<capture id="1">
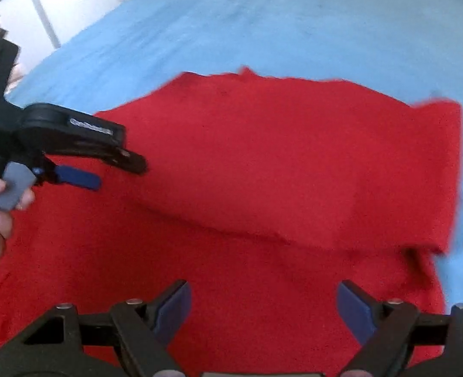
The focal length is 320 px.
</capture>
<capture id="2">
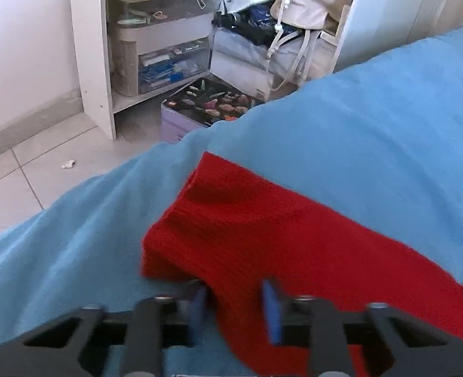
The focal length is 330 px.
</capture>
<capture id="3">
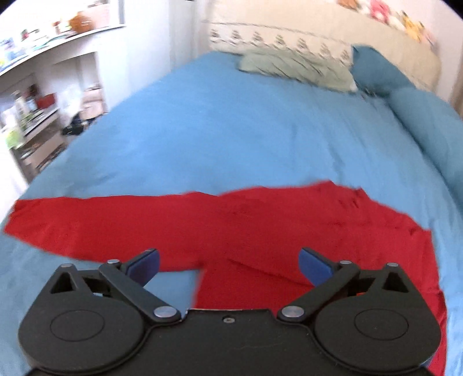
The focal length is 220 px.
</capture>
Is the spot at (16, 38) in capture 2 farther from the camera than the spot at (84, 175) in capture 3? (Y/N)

Y.

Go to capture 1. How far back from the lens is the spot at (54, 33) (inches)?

36.4 inches.

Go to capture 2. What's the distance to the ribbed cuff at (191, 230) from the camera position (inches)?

6.0 inches.

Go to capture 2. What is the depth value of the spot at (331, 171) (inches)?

8.9 inches.

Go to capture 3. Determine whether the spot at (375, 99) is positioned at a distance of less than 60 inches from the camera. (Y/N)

Y.

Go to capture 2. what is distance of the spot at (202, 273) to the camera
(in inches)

5.5 inches.

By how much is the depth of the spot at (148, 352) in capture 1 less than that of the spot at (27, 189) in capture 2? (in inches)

26.3 inches.

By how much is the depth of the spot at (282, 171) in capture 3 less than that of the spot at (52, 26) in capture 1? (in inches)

19.0 inches.

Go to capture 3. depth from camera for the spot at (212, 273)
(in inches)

10.6 inches.

